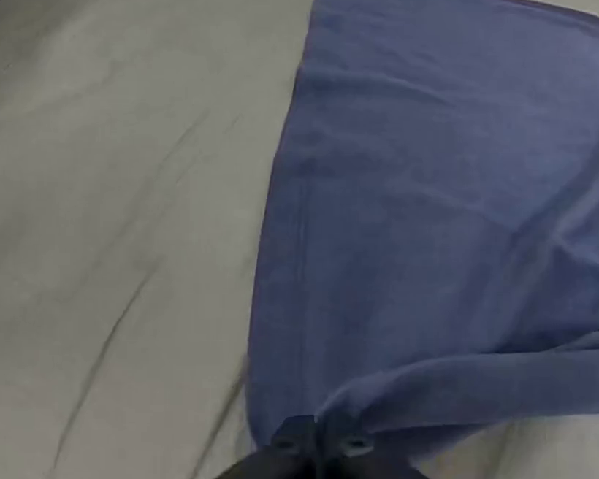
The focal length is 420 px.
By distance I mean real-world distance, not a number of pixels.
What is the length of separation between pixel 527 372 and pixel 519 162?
129 mm

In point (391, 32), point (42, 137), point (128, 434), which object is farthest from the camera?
point (391, 32)

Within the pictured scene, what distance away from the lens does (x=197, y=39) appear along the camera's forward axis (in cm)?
29.5

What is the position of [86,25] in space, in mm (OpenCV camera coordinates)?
(-201, -202, 327)

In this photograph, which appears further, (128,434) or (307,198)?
(307,198)

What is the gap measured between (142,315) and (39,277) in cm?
6.0

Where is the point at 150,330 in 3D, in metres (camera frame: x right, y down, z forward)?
(-0.060, 0.036, 0.159)

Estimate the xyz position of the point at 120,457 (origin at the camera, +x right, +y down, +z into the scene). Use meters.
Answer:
(-0.065, 0.078, 0.128)

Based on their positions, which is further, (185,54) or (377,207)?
(185,54)

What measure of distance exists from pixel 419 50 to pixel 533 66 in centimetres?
10.1

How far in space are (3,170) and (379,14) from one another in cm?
31.7

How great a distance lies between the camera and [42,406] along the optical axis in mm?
137

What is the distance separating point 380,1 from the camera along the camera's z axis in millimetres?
345

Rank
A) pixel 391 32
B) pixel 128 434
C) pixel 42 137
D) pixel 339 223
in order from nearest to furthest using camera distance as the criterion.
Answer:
pixel 128 434, pixel 339 223, pixel 42 137, pixel 391 32

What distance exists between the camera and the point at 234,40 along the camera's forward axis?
293mm

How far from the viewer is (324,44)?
0.289 meters

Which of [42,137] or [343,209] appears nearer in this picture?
[343,209]

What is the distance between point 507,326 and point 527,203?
0.077 meters

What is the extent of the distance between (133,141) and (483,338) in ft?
0.685

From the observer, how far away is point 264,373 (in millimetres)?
148

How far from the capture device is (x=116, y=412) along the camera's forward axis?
13.8 centimetres

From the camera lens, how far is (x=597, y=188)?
0.204 meters

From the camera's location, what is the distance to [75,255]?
0.587ft
